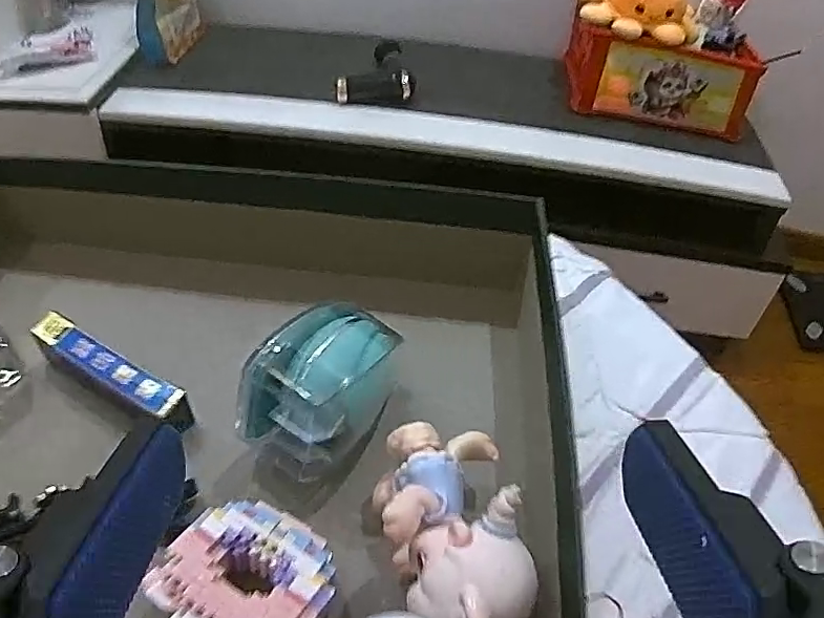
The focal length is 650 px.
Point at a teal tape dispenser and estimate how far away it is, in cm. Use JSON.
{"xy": [316, 380], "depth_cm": 21.1}
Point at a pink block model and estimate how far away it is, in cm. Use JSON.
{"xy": [245, 577], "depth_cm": 18.4}
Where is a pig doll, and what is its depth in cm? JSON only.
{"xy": [458, 539], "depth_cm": 17.0}
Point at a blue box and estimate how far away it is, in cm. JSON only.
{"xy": [108, 369], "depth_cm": 23.0}
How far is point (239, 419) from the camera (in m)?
0.215
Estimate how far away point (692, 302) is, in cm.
107.9
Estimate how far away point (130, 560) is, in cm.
8.6
